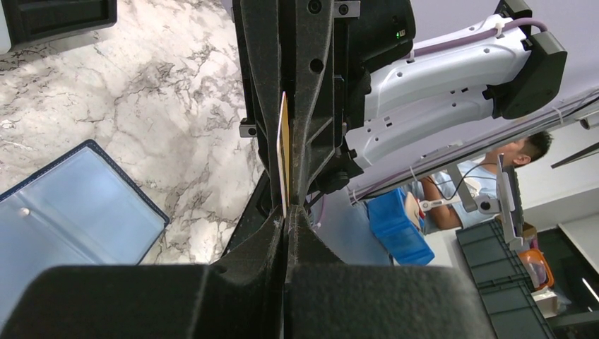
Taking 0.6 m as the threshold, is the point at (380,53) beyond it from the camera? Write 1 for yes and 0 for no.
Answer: 0
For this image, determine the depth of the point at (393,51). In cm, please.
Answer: 28.4 cm.
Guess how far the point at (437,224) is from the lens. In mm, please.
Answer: 1605 mm.
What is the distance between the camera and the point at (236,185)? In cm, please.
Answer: 43.6 cm.
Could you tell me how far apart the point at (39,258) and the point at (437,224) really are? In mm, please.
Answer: 1675 mm.
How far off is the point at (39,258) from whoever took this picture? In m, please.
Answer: 0.199 m.
